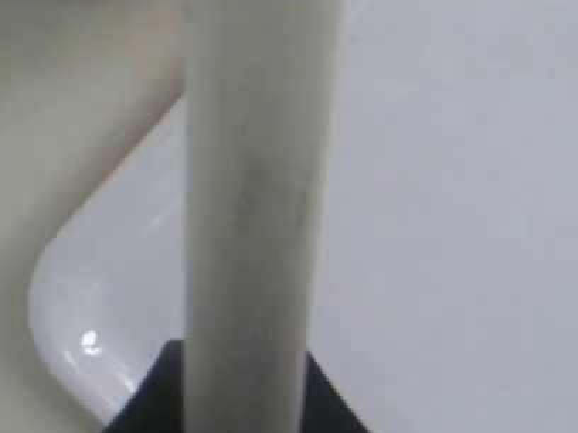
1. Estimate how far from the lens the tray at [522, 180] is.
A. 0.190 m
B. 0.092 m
A. 0.190 m
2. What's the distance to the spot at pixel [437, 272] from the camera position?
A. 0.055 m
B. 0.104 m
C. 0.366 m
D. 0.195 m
D. 0.195 m
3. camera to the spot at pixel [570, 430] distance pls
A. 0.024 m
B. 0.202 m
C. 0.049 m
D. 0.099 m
B. 0.202 m
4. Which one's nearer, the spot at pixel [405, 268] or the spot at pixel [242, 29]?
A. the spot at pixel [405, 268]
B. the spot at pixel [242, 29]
B. the spot at pixel [242, 29]
